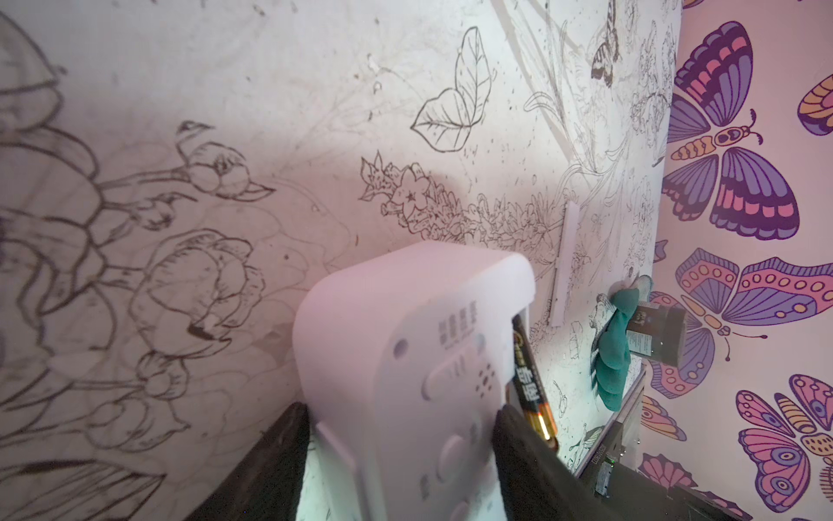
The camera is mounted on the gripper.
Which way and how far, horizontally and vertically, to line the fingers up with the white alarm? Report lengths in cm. 0.0 cm right, 4.5 cm up
